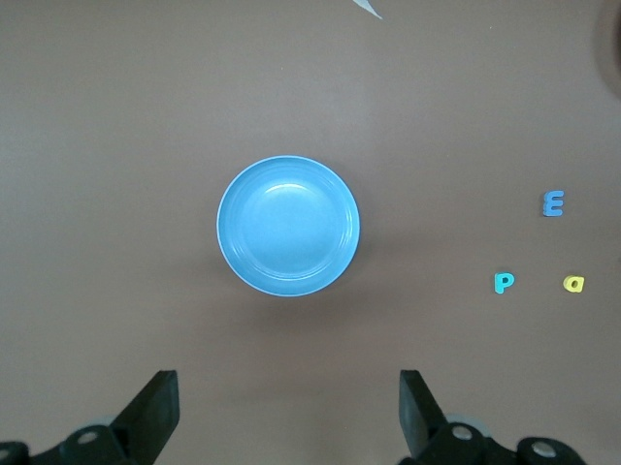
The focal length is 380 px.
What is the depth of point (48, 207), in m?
0.533
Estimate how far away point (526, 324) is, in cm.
57.3
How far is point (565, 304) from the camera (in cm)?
56.8
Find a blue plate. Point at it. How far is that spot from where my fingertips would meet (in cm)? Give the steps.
Where the fingertips would meet: pixel (289, 378), depth ≈ 16.4 cm
Blue plate: pixel (287, 213), depth ≈ 53.5 cm
Forward = object depth - fingertip depth = 53.5 - 16.4 = 37.1 cm
Right of the fingertips ≈ -2.6 cm
Down from the fingertips ≈ -9.5 cm
Distance = sqrt(forward^2 + right^2 + down^2) = sqrt(37.1^2 + (-2.6)^2 + (-9.5)^2) = 38.4 cm
